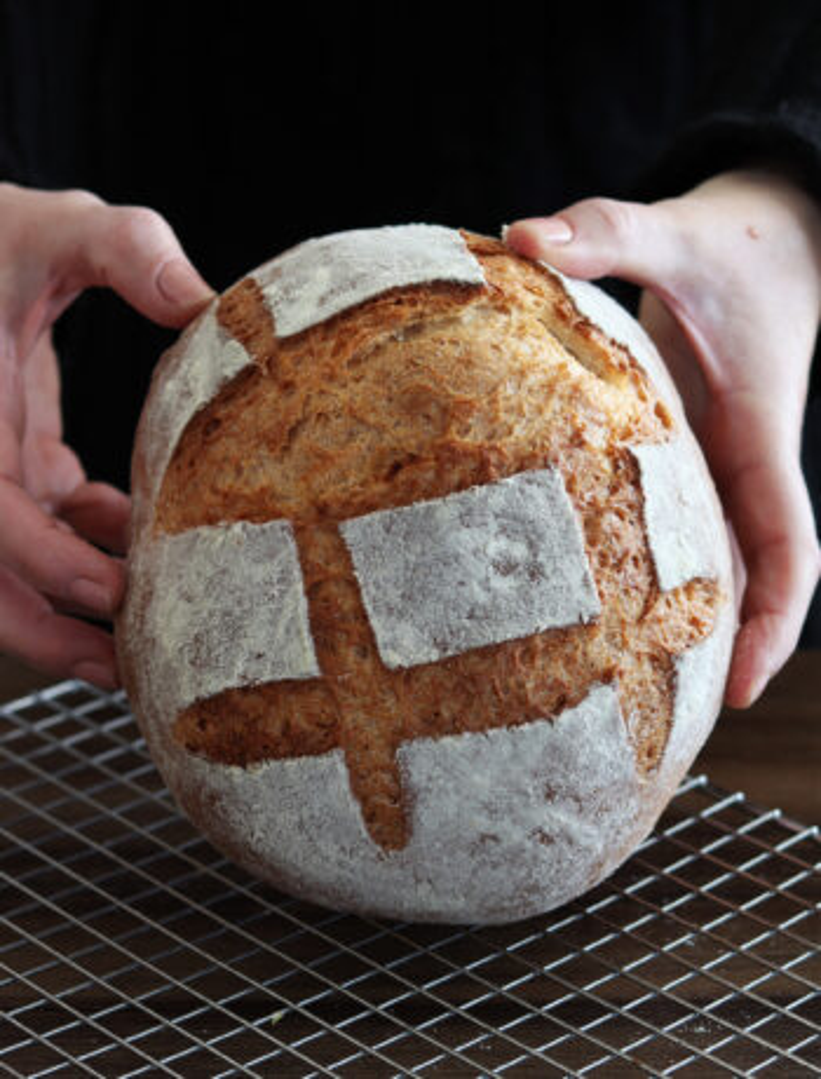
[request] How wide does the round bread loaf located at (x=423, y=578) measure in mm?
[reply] 196 millimeters.
